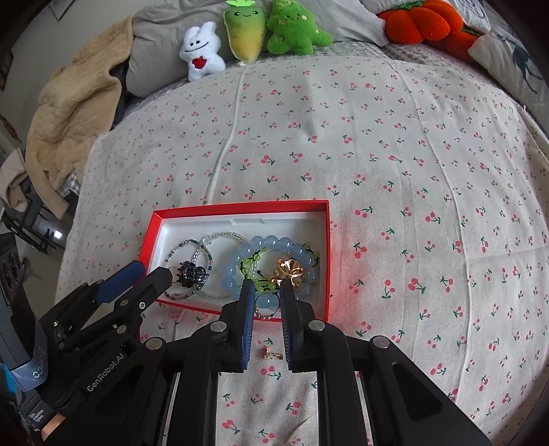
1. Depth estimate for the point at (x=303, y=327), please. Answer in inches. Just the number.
2.9
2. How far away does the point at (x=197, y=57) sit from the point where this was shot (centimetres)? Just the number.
40.4
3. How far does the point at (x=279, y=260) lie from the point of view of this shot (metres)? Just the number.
0.163
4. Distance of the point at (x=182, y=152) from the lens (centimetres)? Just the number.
32.8
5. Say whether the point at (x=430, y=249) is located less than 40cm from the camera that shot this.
Yes.
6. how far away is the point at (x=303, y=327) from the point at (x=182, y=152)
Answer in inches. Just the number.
13.7
